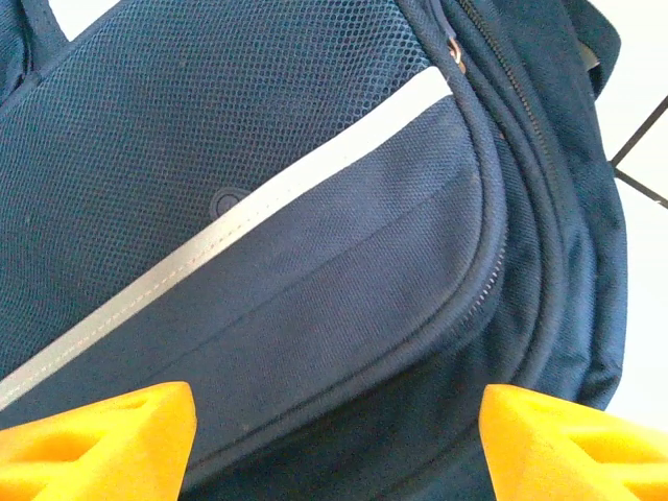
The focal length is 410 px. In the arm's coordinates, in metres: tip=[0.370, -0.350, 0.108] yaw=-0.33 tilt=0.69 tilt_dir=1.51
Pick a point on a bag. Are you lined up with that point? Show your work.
Bag: pixel (335, 214)
Spot straight below the gripper: (350, 394)
Error right in the picture ≈ -0.004 m
Error up in the picture ≈ 0.048 m
Picture right, in the arm's axes = (cos(yaw), sin(yaw)) = (cos(-0.33), sin(-0.33)) = (0.946, -0.324)
Picture up, in the arm's axes = (-sin(yaw), cos(yaw)) = (0.324, 0.946)
Move = error right × picture right + error up × picture up = -0.004 × (0.946, -0.324) + 0.048 × (0.324, 0.946) = (0.012, 0.047) m
New position = tip + move = (0.370, -0.350) + (0.012, 0.047) = (0.382, -0.303) m
Length of the move = √(0.012² + 0.047²) = 0.049 m
Lined up (within 0.02 m)? 0.049 ≥ 0.02, so no
